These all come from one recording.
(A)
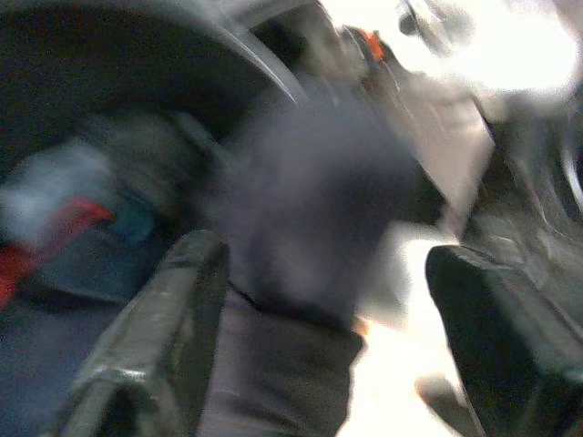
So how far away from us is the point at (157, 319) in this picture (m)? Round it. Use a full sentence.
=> The distance from the camera to the point at (157, 319) is 0.06 meters.
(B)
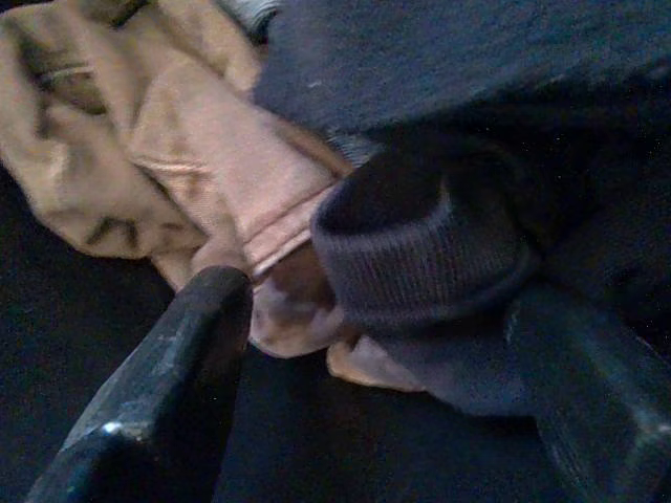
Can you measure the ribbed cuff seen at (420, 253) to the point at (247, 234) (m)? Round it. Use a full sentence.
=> distance from the ribbed cuff seen at (420, 253) to the point at (247, 234) is roughly 0.05 meters
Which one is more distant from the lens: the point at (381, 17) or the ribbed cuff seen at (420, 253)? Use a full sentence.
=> Ranking the point at (381, 17) and the ribbed cuff seen at (420, 253) by depth, the farther comes out as the ribbed cuff seen at (420, 253).
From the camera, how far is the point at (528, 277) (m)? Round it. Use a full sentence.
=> The depth of the point at (528, 277) is 0.09 meters.
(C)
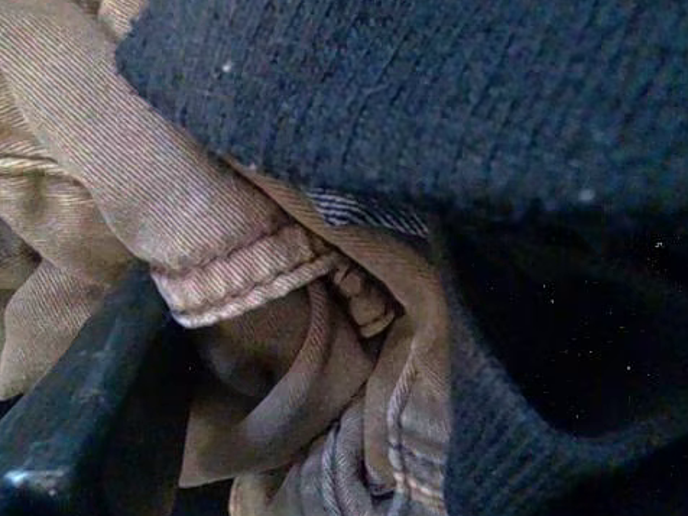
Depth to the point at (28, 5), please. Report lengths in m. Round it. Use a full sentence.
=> The point at (28, 5) is at a depth of 0.08 meters.
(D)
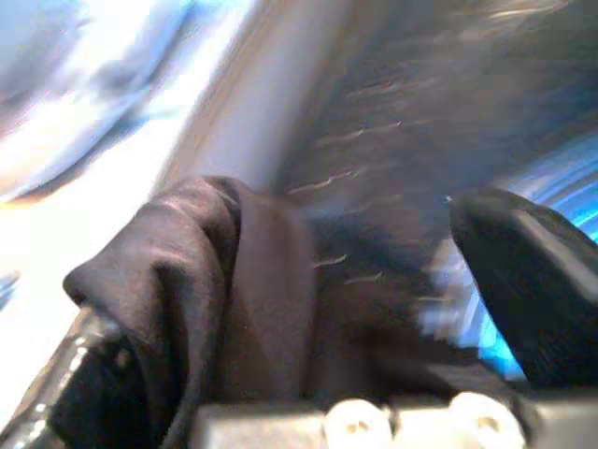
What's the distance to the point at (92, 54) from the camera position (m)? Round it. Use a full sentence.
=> The z-distance from the camera to the point at (92, 54) is 0.21 meters.
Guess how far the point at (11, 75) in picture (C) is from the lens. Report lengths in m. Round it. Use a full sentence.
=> In camera coordinates, the point at (11, 75) in picture (C) has a depth of 0.07 meters.
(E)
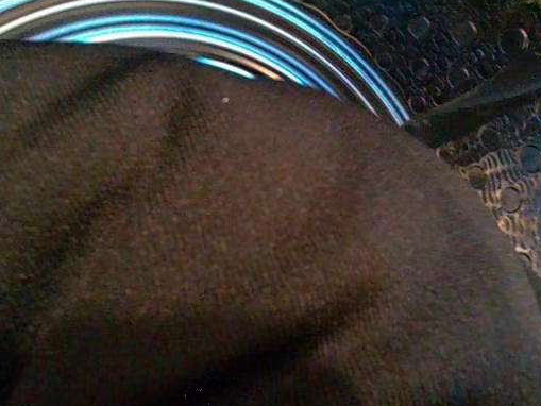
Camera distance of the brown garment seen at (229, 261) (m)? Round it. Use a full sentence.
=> In camera coordinates, the brown garment seen at (229, 261) has a depth of 0.06 meters.
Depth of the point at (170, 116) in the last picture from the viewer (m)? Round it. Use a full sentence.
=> From the lens, the point at (170, 116) in the last picture is about 0.07 meters away.
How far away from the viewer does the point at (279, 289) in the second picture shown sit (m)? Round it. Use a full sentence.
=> Looking through the camera, the point at (279, 289) in the second picture shown is about 0.12 meters away.
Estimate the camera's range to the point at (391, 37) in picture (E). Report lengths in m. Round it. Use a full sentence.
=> The distance between the lens and the point at (391, 37) in picture (E) is 0.40 meters.
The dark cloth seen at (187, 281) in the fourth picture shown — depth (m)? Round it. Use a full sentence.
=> The dark cloth seen at (187, 281) in the fourth picture shown appears at a camera distance of 0.06 meters.
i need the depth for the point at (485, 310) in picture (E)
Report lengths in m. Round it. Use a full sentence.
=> Seen from the camera, the point at (485, 310) in picture (E) lies at a depth of 0.07 meters.
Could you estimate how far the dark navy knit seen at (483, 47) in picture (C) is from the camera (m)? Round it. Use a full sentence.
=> The z-distance from the camera to the dark navy knit seen at (483, 47) in picture (C) is 0.05 meters.
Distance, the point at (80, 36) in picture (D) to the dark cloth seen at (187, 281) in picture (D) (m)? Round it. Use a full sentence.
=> The straight-line distance between the point at (80, 36) in picture (D) and the dark cloth seen at (187, 281) in picture (D) is 0.21 meters.
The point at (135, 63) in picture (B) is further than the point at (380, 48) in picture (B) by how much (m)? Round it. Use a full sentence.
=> Taking the point at (380, 48) in picture (B) as the reference, the point at (135, 63) in picture (B) is farther away by 0.07 meters.
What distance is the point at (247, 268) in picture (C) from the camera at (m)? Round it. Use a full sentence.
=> The point at (247, 268) in picture (C) sits 0.07 meters from the camera.
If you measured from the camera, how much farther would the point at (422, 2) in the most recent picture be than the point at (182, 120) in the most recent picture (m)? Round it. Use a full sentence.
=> Along the optical axis, the point at (422, 2) in the most recent picture is offset behind the point at (182, 120) in the most recent picture by 0.28 meters.
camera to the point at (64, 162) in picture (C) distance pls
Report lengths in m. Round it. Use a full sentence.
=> The point at (64, 162) in picture (C) is at a depth of 0.07 meters.
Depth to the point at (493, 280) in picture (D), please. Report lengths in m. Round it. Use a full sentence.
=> Looking through the camera, the point at (493, 280) in picture (D) is about 0.09 meters away.
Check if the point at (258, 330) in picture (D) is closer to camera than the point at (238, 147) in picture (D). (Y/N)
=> Y
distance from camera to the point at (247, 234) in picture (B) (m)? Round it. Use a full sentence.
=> The point at (247, 234) in picture (B) lies at roughly 0.11 meters from the camera.
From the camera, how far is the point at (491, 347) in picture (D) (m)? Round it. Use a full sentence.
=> Looking through the camera, the point at (491, 347) in picture (D) is about 0.13 meters away.
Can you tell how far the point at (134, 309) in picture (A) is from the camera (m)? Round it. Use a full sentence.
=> Seen from the camera, the point at (134, 309) in picture (A) lies at a depth of 0.06 meters.
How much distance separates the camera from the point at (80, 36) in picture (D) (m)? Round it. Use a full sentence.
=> The distance from the camera to the point at (80, 36) in picture (D) is 0.21 meters.
